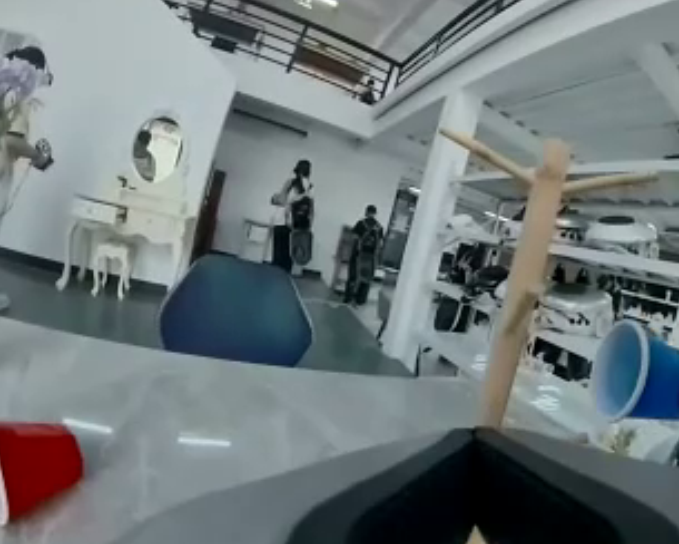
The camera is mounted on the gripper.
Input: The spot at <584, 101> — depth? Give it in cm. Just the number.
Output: 218.7
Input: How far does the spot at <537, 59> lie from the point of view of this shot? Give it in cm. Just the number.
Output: 167.2
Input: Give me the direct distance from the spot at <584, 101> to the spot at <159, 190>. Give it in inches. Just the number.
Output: 150.7
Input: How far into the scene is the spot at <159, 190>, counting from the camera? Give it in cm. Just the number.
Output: 302.1
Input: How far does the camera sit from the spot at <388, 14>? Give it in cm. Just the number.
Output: 608.0
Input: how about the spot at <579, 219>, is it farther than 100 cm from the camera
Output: Yep
